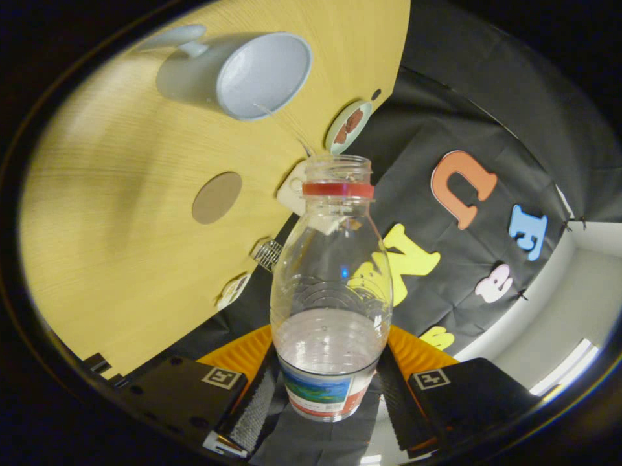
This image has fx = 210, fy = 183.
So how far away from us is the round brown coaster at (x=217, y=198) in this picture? About 11.7 in.
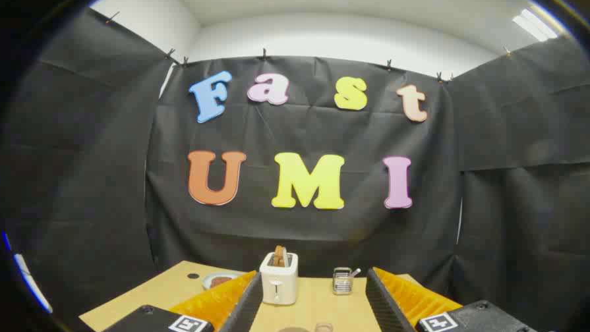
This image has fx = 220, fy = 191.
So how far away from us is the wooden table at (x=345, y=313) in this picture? About 20.3 in.
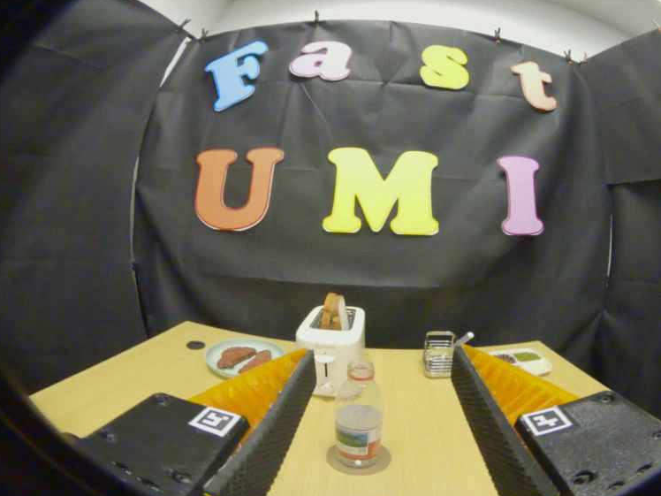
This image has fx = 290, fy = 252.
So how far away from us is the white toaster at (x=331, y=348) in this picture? About 18.7 in.
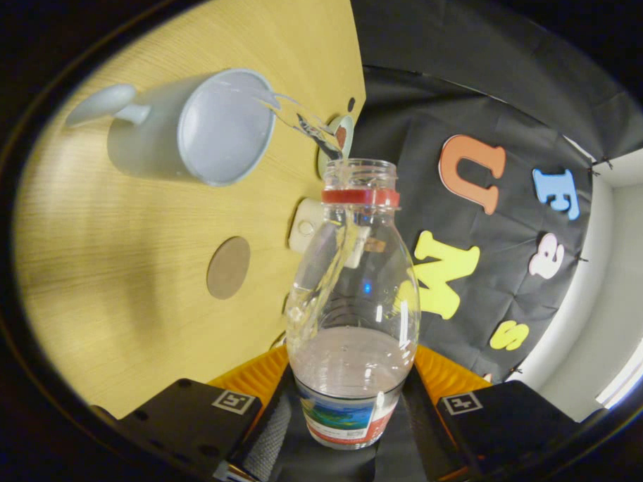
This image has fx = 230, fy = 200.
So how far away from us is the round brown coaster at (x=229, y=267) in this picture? About 12.0 in.
